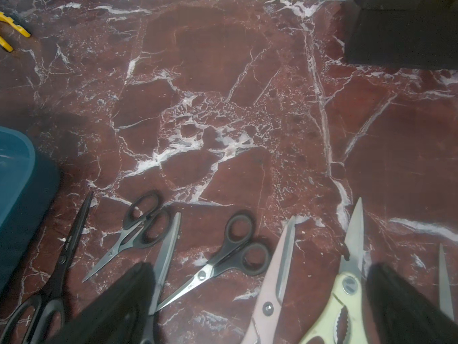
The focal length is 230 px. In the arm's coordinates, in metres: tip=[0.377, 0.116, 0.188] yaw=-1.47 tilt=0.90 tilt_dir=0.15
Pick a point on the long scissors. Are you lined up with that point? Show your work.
Long scissors: pixel (45, 301)
Where the gripper would land if it went straight down: (270, 265)
Offset right in the picture ≈ -0.253 m
Offset up in the picture ≈ -0.038 m
Picture right, in the arm's axes = (cos(yaw), sin(yaw)) = (cos(-1.47), sin(-1.47)) = (0.101, -0.995)
Picture up, in the arm's axes = (-sin(yaw), cos(yaw)) = (0.995, 0.101)
Move = offset right × picture right + offset up × picture up = -0.253 × (0.101, -0.995) + (-0.038) × (0.995, 0.101) = (-0.063, 0.248) m
Target = tip + move = (0.377, 0.116) + (-0.063, 0.248) = (0.314, 0.364) m
Length of the move = √((-0.063)² + 0.248²) = 0.256 m
Lined up (within 0.02 m)? 0.256 ≥ 0.02, so no
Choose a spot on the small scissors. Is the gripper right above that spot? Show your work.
Small scissors: pixel (140, 240)
Where the gripper would land if it went straight down: (270, 265)
Offset right in the picture ≈ -0.153 m
Offset up in the picture ≈ 0.021 m
Picture right, in the arm's axes = (cos(yaw), sin(yaw)) = (cos(-1.47), sin(-1.47)) = (0.101, -0.995)
Picture up, in the arm's axes = (-sin(yaw), cos(yaw)) = (0.995, 0.101)
Move = offset right × picture right + offset up × picture up = -0.153 × (0.101, -0.995) + 0.021 × (0.995, 0.101) = (0.005, 0.154) m
Target = tip + move = (0.377, 0.116) + (0.005, 0.154) = (0.382, 0.270) m
Length of the move = √(0.005² + 0.154²) = 0.154 m
Lined up (within 0.02 m)? 0.154 ≥ 0.02, so no
